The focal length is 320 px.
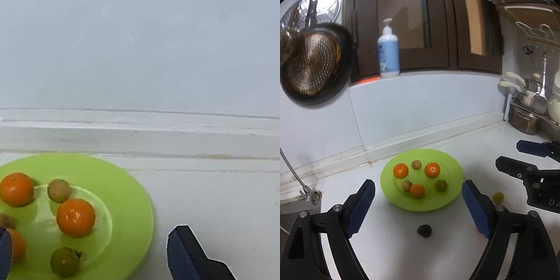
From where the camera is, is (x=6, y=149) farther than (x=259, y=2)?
Yes

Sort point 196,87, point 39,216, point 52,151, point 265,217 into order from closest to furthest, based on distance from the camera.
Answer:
1. point 39,216
2. point 265,217
3. point 196,87
4. point 52,151

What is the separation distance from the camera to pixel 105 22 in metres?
0.36

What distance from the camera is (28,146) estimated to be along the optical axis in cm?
43.6

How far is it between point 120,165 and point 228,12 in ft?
0.80

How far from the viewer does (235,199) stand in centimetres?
39.1

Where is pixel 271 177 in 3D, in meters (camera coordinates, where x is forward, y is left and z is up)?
(0.431, -0.191, -0.052)

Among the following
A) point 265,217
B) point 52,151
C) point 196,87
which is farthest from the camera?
point 52,151

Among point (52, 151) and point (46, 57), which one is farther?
point (52, 151)

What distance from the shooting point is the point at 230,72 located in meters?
0.40

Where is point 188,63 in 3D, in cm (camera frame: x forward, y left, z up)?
(39.4, -6.3, 9.6)

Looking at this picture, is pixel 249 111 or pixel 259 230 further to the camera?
pixel 249 111

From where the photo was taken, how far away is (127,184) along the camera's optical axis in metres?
0.37

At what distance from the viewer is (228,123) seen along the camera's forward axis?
0.44 metres

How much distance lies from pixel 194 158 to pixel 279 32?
211 mm

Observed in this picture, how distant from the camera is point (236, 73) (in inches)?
15.89

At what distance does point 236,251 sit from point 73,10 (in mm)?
328

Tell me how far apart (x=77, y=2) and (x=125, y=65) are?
99mm

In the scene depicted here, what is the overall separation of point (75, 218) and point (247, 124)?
27.7cm

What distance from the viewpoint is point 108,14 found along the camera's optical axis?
354 mm

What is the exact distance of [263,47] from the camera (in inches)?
15.08

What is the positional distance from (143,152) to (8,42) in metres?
0.23

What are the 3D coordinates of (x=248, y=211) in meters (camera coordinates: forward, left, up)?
(0.376, -0.137, -0.086)
